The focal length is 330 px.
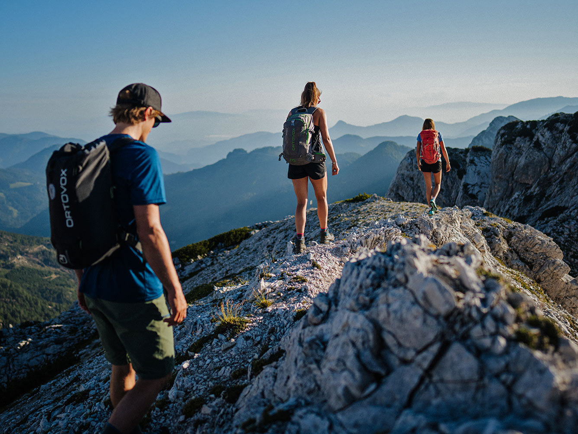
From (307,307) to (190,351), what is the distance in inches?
115

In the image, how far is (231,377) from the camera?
603 centimetres

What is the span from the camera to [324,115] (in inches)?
365

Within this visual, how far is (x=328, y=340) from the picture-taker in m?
4.37

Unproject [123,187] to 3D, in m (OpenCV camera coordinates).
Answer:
(-1.91, -0.34, 3.69)

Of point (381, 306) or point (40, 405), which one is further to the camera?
point (40, 405)

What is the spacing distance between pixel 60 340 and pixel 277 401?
75.1 ft

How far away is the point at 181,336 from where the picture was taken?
9.09 meters

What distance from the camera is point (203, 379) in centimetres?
629

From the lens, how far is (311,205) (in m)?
46.2

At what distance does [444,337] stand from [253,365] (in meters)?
3.51

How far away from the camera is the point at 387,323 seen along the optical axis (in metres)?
3.84

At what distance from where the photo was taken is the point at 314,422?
3608 millimetres

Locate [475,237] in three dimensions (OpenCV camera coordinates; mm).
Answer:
(7474, 810, 13298)

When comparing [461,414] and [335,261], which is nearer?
[461,414]

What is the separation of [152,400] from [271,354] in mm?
2267

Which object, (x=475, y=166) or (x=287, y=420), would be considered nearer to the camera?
(x=287, y=420)

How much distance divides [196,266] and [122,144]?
875 inches

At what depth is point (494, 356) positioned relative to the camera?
332 cm

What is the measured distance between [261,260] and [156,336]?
14.6 metres

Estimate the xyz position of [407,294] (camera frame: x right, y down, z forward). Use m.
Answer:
(1.38, 0.90, 3.86)

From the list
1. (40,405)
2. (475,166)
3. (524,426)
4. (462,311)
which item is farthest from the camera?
(475,166)

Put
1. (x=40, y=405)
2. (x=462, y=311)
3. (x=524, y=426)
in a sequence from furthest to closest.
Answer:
(x=40, y=405) → (x=462, y=311) → (x=524, y=426)
